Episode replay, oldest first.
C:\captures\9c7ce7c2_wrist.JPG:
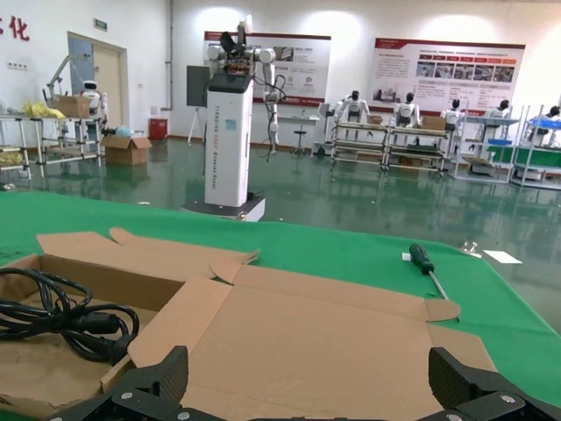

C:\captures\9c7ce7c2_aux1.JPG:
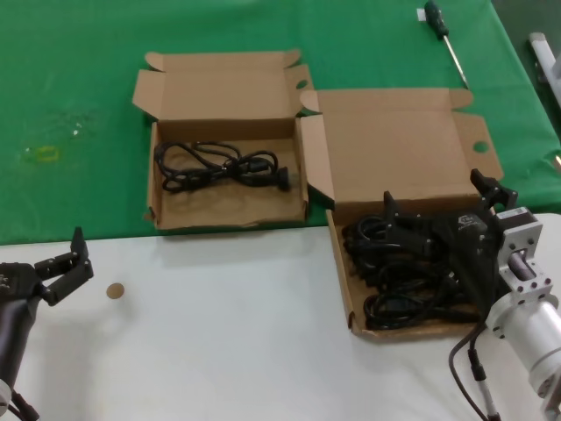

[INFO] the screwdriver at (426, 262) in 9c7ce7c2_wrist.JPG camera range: 0.6 m
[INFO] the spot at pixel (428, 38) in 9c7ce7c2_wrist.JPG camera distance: 5.9 m
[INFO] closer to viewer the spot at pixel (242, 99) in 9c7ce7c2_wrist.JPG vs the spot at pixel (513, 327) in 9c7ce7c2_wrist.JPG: The spot at pixel (513, 327) in 9c7ce7c2_wrist.JPG
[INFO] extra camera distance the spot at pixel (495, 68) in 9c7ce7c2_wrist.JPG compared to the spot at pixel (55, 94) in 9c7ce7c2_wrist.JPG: 1.1 m
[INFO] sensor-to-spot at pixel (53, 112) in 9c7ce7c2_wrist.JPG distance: 4.3 m
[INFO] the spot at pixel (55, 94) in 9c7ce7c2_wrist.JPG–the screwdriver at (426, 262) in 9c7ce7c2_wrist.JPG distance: 5.6 m
